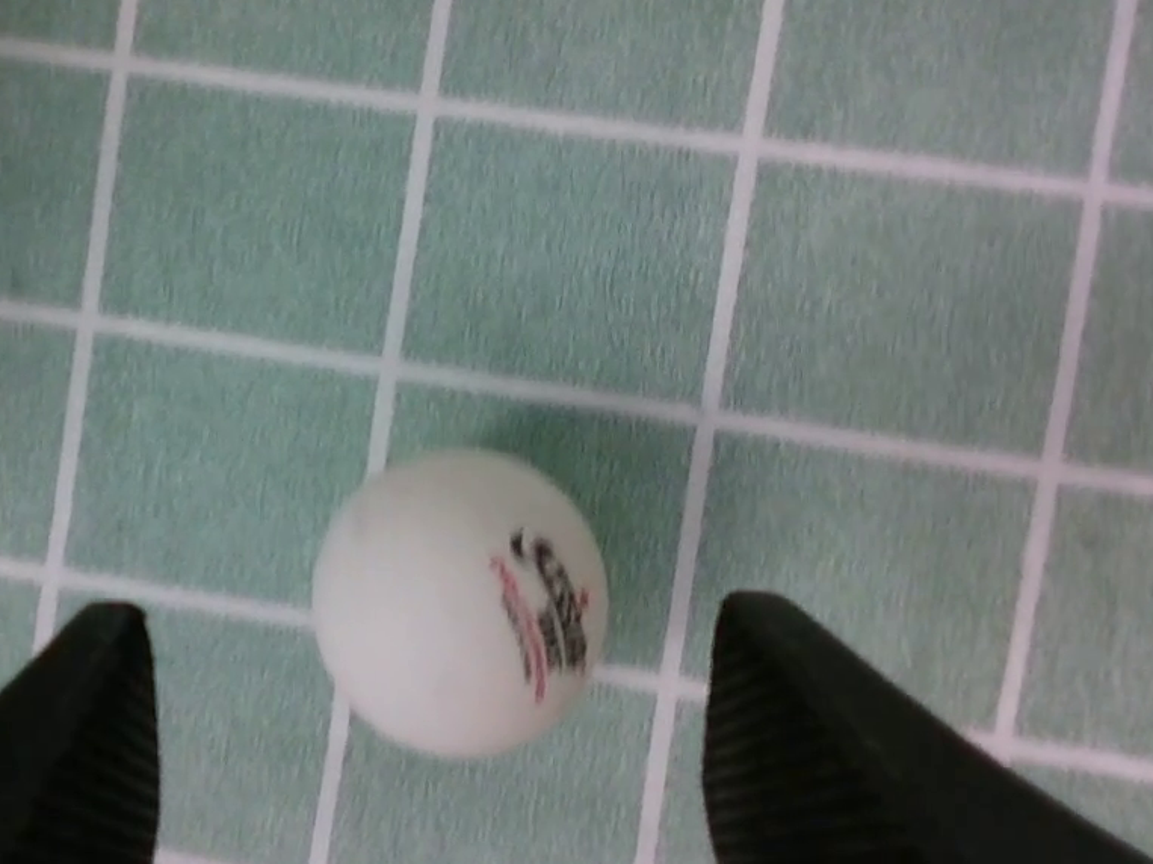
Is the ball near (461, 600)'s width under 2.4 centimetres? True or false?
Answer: False.
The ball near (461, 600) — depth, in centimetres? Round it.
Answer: 17
